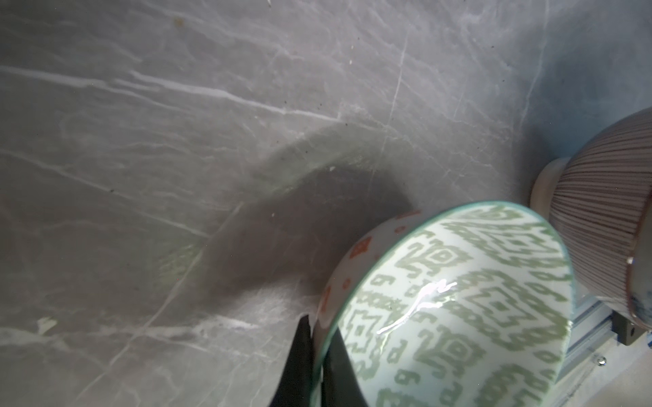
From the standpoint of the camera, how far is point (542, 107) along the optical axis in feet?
0.48

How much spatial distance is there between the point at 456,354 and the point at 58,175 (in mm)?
200

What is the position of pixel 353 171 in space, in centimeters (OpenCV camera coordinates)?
(1.9, -1.4, 11.9)

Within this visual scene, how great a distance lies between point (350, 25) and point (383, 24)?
0.055 ft

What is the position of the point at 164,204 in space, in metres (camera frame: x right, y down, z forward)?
(-0.065, 0.002, 0.097)

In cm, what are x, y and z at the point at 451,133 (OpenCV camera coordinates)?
(7.7, -3.6, 13.1)

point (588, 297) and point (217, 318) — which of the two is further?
point (588, 297)

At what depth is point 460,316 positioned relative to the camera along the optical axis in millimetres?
129

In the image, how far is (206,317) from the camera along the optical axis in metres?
0.11

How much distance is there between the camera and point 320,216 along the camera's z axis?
119 millimetres

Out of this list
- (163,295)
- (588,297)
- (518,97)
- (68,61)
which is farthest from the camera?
(588,297)

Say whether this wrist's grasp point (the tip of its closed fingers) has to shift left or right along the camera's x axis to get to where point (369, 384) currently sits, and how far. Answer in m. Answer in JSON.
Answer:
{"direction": "right", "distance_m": 0.028}

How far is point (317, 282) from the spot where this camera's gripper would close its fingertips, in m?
0.03

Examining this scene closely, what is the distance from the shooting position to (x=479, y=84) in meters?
0.13

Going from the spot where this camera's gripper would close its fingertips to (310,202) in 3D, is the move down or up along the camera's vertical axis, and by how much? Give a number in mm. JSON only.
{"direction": "up", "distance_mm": 49}

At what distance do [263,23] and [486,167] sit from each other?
0.15 m

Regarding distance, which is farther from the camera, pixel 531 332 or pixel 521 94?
pixel 521 94

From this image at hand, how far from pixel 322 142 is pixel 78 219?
10.5cm

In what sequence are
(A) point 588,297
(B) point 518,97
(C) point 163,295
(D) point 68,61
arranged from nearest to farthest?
1. (D) point 68,61
2. (C) point 163,295
3. (B) point 518,97
4. (A) point 588,297

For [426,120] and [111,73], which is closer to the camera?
[111,73]

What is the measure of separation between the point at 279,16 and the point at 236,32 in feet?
0.06

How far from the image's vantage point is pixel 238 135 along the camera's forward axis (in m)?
0.10

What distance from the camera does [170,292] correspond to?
10.5cm

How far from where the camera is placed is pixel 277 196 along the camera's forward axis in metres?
0.11

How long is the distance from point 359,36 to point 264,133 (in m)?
0.06

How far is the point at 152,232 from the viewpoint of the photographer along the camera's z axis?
0.323 feet

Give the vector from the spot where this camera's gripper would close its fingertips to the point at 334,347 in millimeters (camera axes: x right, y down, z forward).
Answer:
(6, -6, -21)
